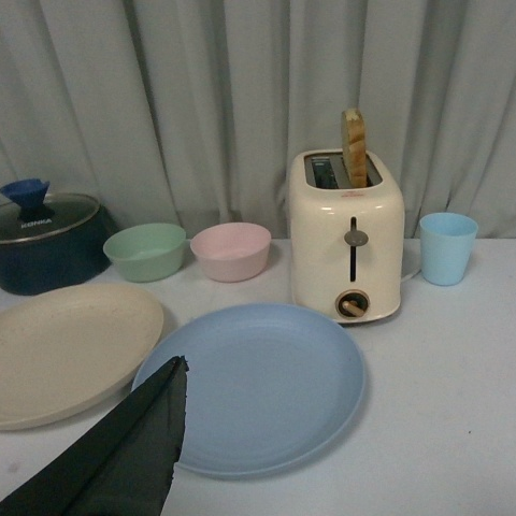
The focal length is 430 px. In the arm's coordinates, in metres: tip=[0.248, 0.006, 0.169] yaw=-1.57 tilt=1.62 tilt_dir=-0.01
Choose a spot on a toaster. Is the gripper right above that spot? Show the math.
Toaster: at (345, 228)
Going straight down, the gripper lands: below the picture
Gap right in the picture ≈ 0.026 m
Gap up in the picture ≈ 0.335 m
Picture right, in the arm's axes = (cos(yaw), sin(yaw)) = (cos(-1.57), sin(-1.57)) = (0.001, -1.000)
Picture up, in the arm's axes = (-sin(yaw), cos(yaw)) = (1.000, 0.001)
Move = gap right × picture right + gap up × picture up = 0.026 × (0.001, -1.000) + 0.335 × (1.000, 0.001) = (0.335, -0.026) m
Goal = tip + move = (0.248, 0.006) + (0.335, -0.026) = (0.583, -0.020) m
Length of the move = √(0.335² + (-0.026)²) = 0.336 m
Lined up (within 0.02 m)? 0.336 ≥ 0.02, so no
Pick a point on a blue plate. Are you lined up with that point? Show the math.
Blue plate: at (276, 376)
Going straight down, the gripper lands: below the picture
Gap right in the picture ≈ -0.049 m
Gap up in the picture ≈ 0.260 m
Picture right, in the arm's axes = (cos(yaw), sin(yaw)) = (cos(-1.57), sin(-1.57)) = (0.001, -1.000)
Picture up, in the arm's axes = (-sin(yaw), cos(yaw)) = (1.000, 0.001)
Move = gap right × picture right + gap up × picture up = -0.049 × (0.001, -1.000) + 0.260 × (1.000, 0.001) = (0.260, 0.049) m
Goal = tip + move = (0.248, 0.006) + (0.260, 0.049) = (0.508, 0.055) m
Length of the move = √(0.260² + 0.049²) = 0.265 m
Lined up (within 0.02 m)? 0.265 ≥ 0.02, so no
